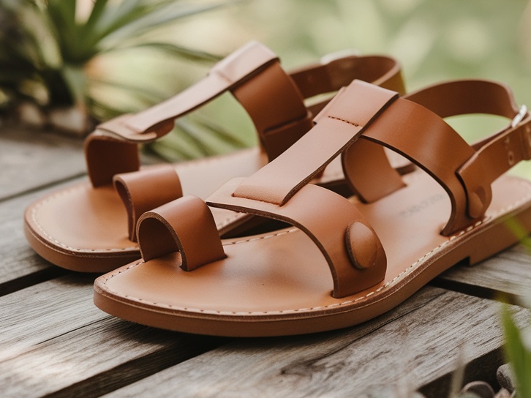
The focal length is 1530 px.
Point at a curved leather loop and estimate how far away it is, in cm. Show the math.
Location: (322, 229)
Edge pixels: (232, 179), (385, 269)
Span in the image = √((385 − 232)² + (269 − 179)²) = 178 px
True span ≈ 9.3 cm
Depth = focal length × true span ÷ span in the image = 1530 × 9.3 ÷ 178 = 79.9 cm
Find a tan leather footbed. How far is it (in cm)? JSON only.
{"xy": [303, 273], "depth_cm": 83.7}
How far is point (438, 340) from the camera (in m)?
0.807
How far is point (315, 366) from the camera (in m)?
0.776
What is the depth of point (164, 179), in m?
0.878
